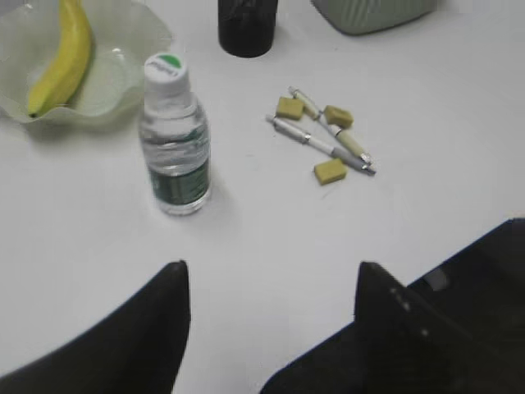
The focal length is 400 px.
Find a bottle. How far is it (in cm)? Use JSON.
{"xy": [174, 139], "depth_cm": 31.6}
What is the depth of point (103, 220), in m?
0.403
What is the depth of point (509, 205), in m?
0.455
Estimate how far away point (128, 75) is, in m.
0.510
